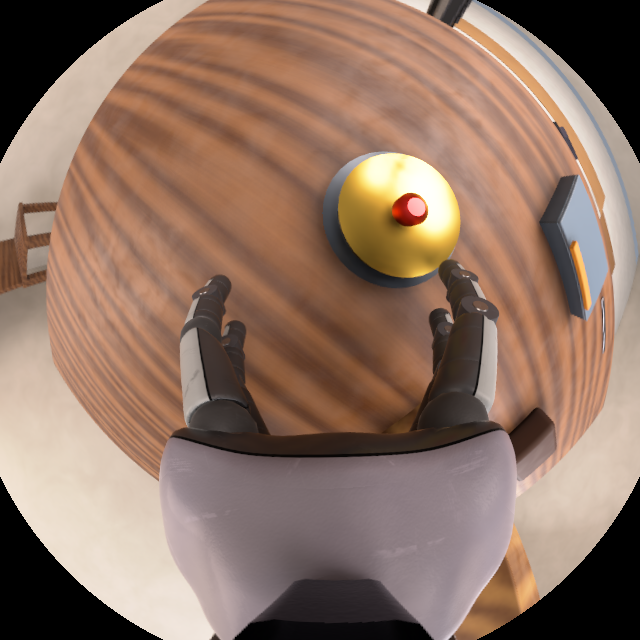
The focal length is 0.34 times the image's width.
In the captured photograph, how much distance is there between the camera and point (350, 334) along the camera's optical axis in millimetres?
187

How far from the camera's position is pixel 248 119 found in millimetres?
127

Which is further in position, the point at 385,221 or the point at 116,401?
the point at 116,401

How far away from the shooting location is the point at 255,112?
4.91 inches

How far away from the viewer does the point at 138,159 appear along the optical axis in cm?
13.6

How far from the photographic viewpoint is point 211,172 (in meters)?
0.146

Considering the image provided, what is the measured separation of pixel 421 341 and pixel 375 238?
110 millimetres

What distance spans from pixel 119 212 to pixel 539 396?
658mm

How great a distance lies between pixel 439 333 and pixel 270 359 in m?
0.150

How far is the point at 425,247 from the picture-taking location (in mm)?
124

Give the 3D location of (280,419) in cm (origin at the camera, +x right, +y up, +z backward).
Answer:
(-4.5, -11.4, -22.6)

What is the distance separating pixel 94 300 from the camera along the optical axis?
0.198 meters

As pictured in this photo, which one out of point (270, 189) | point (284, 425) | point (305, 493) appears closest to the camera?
point (305, 493)

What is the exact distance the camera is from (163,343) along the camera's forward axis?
0.206 m

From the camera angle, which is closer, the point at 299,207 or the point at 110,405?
the point at 299,207

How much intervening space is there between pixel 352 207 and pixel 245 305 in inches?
4.81

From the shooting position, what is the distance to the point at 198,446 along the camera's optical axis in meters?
0.031

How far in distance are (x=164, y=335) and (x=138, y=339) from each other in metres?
0.058

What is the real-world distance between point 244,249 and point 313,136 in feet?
0.379

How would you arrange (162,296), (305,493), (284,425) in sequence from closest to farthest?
(305,493) < (162,296) < (284,425)

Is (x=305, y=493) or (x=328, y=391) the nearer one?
(x=305, y=493)

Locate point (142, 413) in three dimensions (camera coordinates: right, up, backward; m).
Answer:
(-0.312, -0.164, -0.261)

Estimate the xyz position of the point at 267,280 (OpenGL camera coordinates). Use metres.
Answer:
(-0.044, 0.033, -0.176)
